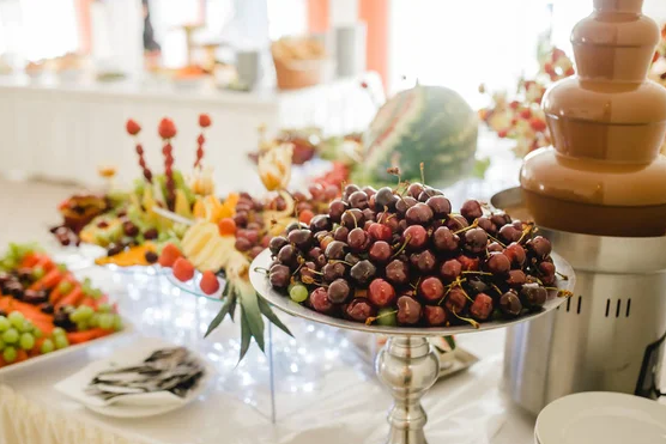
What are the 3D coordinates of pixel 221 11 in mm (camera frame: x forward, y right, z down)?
(5382, -911, -1714)

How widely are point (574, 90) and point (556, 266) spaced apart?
0.70 feet

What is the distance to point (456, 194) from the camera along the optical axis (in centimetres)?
135

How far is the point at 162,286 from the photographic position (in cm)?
112

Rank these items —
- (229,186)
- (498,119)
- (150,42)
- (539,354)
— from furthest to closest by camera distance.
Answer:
(150,42)
(229,186)
(498,119)
(539,354)

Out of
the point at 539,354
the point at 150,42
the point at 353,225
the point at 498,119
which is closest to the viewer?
the point at 353,225

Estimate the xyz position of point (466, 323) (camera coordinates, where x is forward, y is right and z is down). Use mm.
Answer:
(523, 106, 81)

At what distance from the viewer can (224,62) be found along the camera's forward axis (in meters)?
3.32

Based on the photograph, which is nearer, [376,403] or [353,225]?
[353,225]

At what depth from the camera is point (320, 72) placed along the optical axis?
2.96 metres

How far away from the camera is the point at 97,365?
34.7 inches

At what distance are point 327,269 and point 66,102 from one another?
3102mm

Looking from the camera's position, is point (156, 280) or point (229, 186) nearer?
point (156, 280)

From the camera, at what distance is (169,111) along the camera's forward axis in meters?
3.02

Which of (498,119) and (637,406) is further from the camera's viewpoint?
(498,119)

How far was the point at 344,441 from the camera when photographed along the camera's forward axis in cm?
76

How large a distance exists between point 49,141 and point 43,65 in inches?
20.5

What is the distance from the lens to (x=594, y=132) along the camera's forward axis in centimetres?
70

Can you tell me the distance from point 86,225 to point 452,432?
74cm

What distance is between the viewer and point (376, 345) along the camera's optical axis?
93 cm

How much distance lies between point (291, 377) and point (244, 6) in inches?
145

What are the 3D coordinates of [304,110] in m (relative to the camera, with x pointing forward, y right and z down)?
(2.91, -0.12, -0.49)

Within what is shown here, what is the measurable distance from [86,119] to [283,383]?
2746 millimetres
